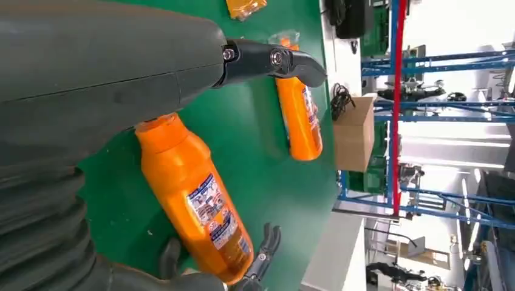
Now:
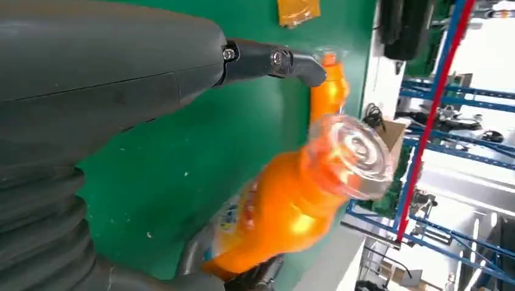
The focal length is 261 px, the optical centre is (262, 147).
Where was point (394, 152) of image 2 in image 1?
[367, 124]
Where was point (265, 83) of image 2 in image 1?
hidden
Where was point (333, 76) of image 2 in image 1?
hidden
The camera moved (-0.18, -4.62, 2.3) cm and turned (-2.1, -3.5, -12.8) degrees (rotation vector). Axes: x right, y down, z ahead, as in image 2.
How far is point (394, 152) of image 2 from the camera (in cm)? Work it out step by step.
Match in image 1: (367, 124)
Lens distortion: small
With the camera's turn undone = (367, 124) rotated by (2.1, 3.5, 12.8) degrees = (390, 140)
Shift in y = 140 - 152 = -12 px
Pixels from centre = 140 - 147 = -7 px
Depth = (focal length * move down - pixels from centre * move ahead) / shift = (261 * (-4.62) - (-7) * 2.3) / (-12) = (-1205.82 - (-16.1)) / (-12) = -1189.72 / (-12) = 99.1 cm
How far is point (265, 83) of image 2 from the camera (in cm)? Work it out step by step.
Match in image 1: hidden, so can't triangulate
Estimated depth: about 44.5 cm
